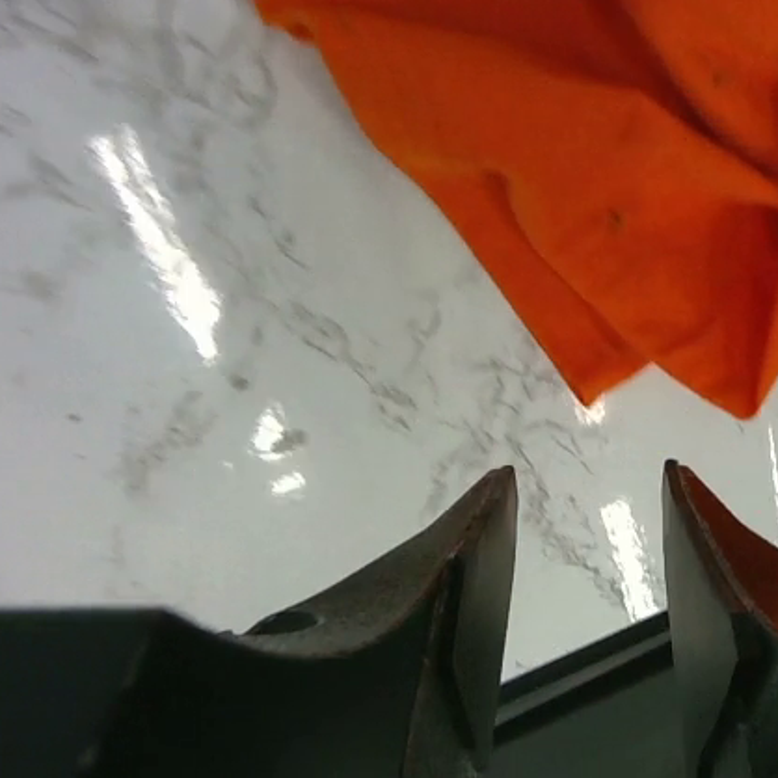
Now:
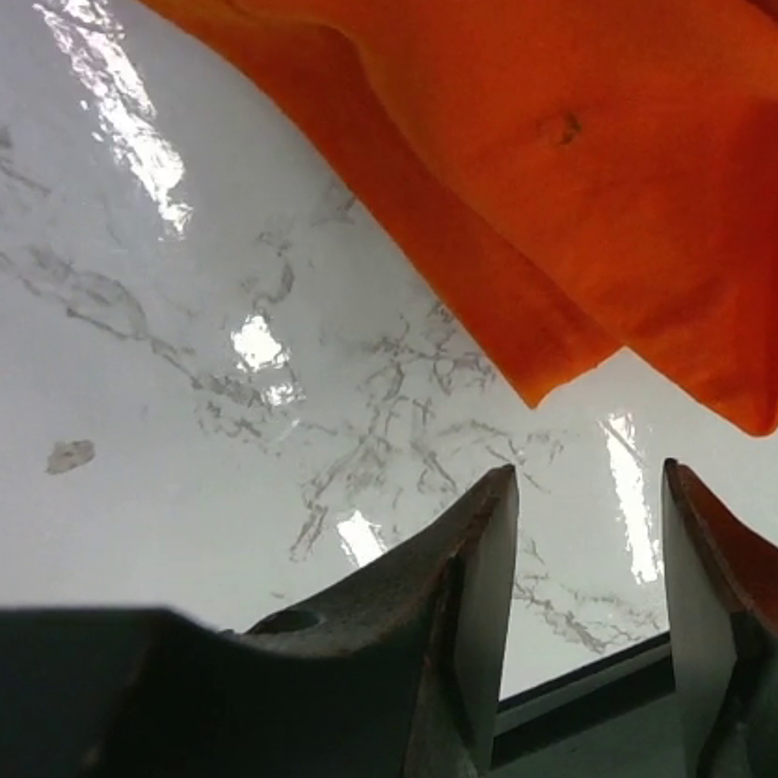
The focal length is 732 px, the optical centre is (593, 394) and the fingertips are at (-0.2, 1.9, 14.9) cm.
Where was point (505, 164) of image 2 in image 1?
[577, 245]
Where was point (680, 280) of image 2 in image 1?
[685, 317]
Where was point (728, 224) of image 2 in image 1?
[715, 280]
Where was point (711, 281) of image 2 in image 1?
[706, 317]
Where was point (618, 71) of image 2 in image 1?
[645, 188]
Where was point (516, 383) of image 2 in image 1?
[577, 392]
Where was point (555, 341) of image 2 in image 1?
[604, 360]
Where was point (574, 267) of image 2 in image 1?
[618, 309]
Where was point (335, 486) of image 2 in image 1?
[453, 467]
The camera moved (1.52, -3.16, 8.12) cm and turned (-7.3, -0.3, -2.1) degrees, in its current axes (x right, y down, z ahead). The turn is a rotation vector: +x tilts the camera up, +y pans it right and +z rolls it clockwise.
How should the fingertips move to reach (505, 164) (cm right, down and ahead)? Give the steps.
Same point in image 1: (577, 245)
Lens distortion: small
Without the rotation = (577, 245) rotated by (7.3, 0.3, 2.1) degrees = (588, 144)
Shift in x = 588 - 505 = 83 px
Pixels from centre = 588 - 593 = -5 px
Depth = (focal length · move right - pixels from centre · move ahead) / shift = (732 · 1.52 - (-5) · 8.12) / 83 = (1112.64 - (-40.6)) / 83 = 1153.24 / 83 = 13.9 cm
Right of the camera = (x - centre x) · depth / focal length = (505 - 593) · 13.9 / 732 = -1.7 cm
Down from the camera = (y - centre y) · depth / focal length = (164 - 394) · 13.9 / 732 = -4.4 cm
From the fingertips = (right, down, depth) - fingertips = (-1.7, -4.4, 13.9) - (-0.2, 1.9, 14.9) = (-1.5, -6.3, -1.0) cm
Between the fingers? no
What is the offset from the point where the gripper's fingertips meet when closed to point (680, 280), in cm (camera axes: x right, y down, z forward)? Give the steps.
Same point in image 1: (685, 317)
Lens distortion: small
Without the rotation = (685, 317) rotated by (7.3, 0.3, 2.1) degrees = (695, 224)
Shift in y = 224 - 280 = -56 px
Pixels from centre = 224 - 394 = -170 px
Depth = (focal length · move down - pixels from centre · move ahead) / shift = (732 · (-3.16) - (-170) · 8.12) / (-56) = (-2313.12 - (-1380.4)) / (-56) = -932.72 / (-56) = 16.7 cm
Right of the camera = (x - centre x) · depth / focal length = (680 - 593) · 16.7 / 732 = 2.0 cm
Down from the camera = (y - centre y) · depth / focal length = (280 - 394) · 16.7 / 732 = -2.6 cm
From the fingertips = (right, down, depth) - fingertips = (2.0, -2.6, 16.7) - (-0.2, 1.9, 14.9) = (2.2, -4.5, 1.8) cm
Between the fingers? no
